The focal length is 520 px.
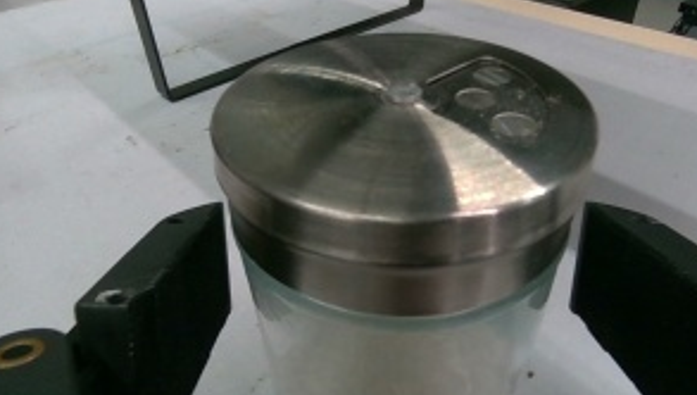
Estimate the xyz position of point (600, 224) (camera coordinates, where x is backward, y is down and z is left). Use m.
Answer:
(-0.089, 0.005, -0.044)

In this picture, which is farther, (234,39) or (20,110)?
(234,39)

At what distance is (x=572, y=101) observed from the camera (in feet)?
0.21

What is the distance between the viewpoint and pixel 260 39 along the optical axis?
364 millimetres

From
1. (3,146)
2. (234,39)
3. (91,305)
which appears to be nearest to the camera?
(91,305)

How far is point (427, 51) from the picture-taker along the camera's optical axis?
6.4cm

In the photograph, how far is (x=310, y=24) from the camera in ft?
1.25

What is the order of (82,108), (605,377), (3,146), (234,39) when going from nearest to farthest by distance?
(605,377) → (3,146) → (82,108) → (234,39)

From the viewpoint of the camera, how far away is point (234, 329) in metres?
0.16

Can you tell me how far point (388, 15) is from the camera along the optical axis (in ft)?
1.25

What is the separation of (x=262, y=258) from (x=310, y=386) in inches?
0.87

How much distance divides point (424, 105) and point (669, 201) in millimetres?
183

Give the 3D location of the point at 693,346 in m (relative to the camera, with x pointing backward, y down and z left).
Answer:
(-0.068, 0.020, -0.047)

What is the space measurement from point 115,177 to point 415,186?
222mm

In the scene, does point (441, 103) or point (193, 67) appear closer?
point (441, 103)

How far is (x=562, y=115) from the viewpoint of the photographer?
0.06m

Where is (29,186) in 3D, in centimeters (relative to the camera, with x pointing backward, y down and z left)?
(-23.3, -0.5, 14.3)

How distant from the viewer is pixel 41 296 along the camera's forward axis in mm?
180

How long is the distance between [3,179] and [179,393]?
0.21 m

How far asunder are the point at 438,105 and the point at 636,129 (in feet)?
0.73

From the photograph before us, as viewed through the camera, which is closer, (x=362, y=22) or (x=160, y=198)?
(x=160, y=198)

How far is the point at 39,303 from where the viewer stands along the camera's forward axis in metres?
0.18

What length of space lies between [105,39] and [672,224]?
37.2 centimetres
